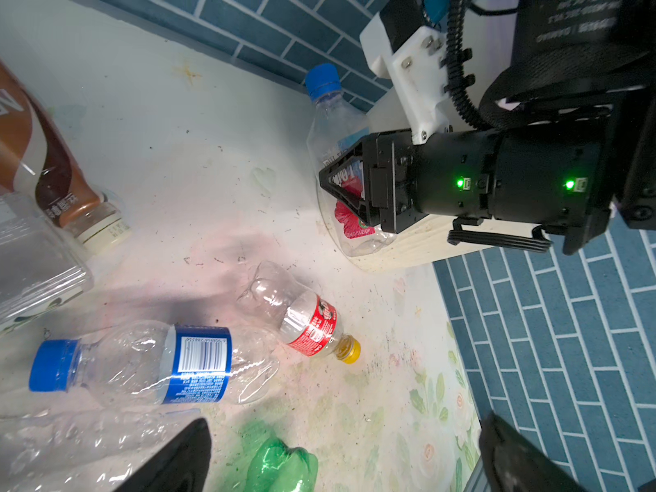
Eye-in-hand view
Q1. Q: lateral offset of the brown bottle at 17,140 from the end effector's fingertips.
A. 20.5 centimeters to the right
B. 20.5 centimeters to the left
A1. B

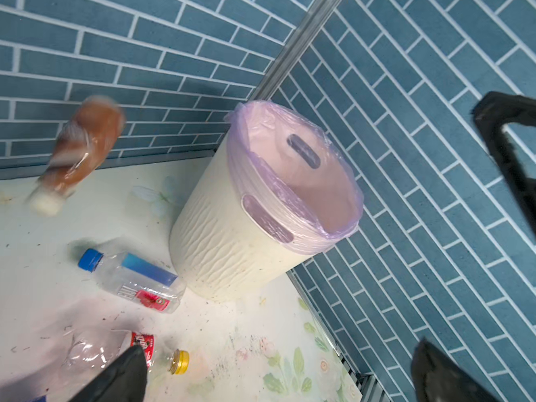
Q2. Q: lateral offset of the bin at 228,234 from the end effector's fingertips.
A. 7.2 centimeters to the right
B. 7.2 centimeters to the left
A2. B

